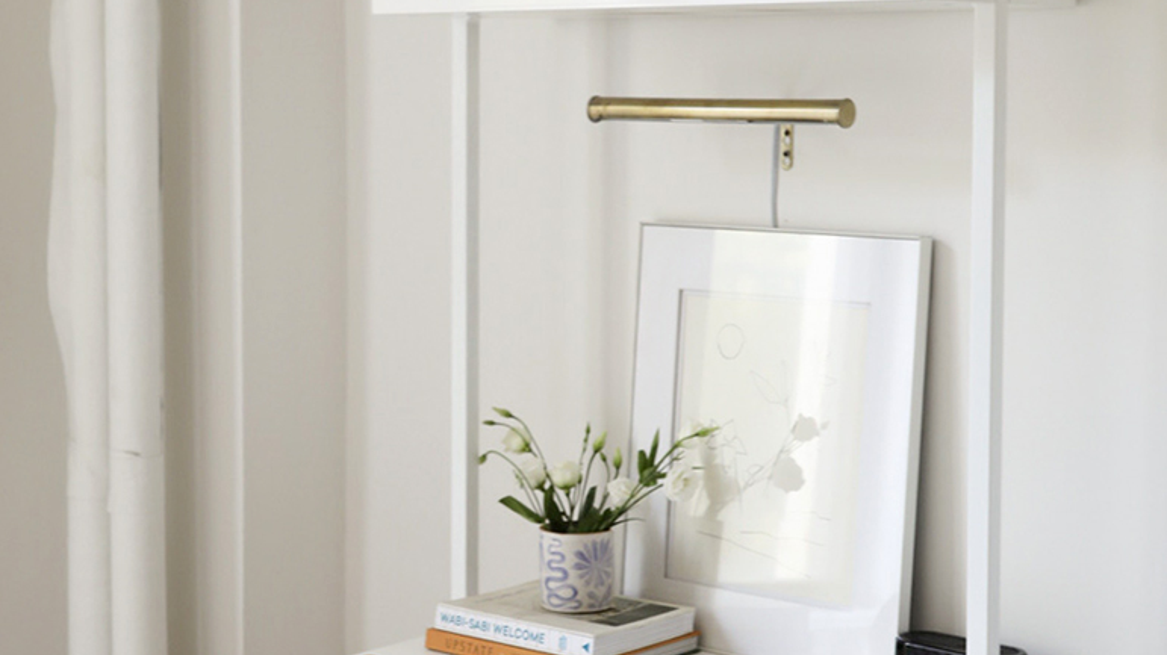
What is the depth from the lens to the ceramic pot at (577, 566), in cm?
250.8
